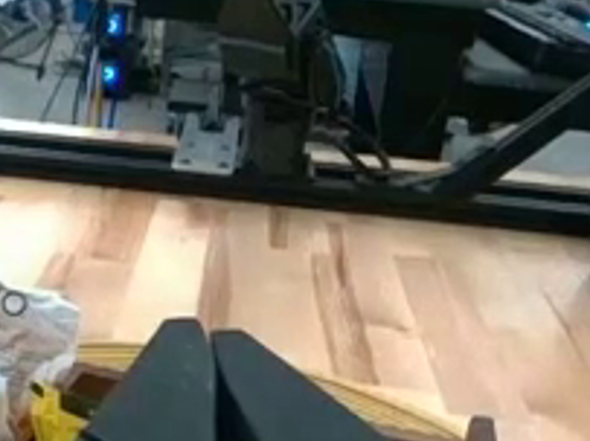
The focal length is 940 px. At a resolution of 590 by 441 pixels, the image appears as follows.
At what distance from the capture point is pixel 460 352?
71.7cm

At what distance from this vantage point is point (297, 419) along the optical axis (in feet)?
0.271

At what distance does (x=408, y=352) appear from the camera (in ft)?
2.311

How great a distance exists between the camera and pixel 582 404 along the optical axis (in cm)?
67.5

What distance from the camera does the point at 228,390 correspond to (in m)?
0.088

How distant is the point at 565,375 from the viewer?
70.7cm

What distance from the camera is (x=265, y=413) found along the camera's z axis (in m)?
0.084

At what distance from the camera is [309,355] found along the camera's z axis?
2.222 feet

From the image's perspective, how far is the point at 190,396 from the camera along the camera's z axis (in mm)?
86
